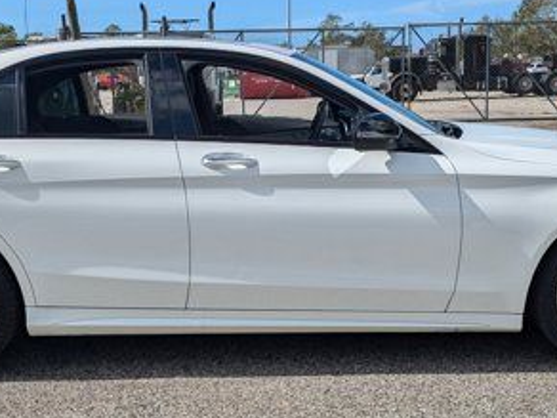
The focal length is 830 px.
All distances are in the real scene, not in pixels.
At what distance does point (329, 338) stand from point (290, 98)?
1.33 meters

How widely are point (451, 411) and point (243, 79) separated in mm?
2284

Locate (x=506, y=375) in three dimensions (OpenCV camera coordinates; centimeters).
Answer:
(108, 79, 403)

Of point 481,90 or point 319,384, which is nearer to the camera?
point 319,384

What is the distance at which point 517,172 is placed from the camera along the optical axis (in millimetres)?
3982

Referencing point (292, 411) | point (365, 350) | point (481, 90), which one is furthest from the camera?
point (481, 90)

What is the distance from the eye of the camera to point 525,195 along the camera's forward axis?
156 inches

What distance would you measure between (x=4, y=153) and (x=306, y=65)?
153 cm

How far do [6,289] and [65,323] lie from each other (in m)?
0.32

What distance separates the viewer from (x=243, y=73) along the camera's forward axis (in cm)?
434

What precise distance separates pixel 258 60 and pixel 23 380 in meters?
1.95

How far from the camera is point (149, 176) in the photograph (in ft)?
12.8

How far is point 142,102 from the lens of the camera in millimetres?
4130

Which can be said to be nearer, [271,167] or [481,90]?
[271,167]

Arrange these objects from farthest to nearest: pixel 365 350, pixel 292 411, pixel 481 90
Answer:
pixel 481 90, pixel 365 350, pixel 292 411

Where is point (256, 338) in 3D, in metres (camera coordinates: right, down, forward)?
(-0.12, 0.71, 4.59)

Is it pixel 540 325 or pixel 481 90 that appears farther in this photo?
pixel 481 90

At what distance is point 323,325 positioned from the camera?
402cm

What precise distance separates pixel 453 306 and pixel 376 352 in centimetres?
54

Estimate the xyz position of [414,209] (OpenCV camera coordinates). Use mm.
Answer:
(638, -2, 3932)

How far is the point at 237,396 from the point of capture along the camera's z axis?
3.81 metres

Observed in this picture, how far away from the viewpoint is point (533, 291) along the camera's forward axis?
4.05m

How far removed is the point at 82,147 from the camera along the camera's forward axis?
3.95 metres
